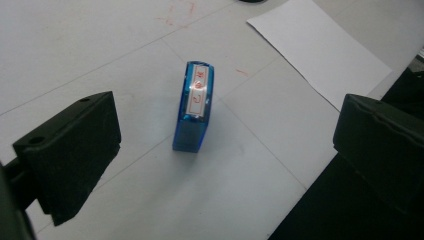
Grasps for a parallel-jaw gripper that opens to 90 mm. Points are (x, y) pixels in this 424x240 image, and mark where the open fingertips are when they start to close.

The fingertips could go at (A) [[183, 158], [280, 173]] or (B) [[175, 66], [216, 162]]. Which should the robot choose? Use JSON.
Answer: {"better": "B", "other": "slips"}

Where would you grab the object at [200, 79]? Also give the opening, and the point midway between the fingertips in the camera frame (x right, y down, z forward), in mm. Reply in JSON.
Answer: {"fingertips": [[165, 105], [222, 116]], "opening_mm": 43, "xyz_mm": [-13, -7, 161]}

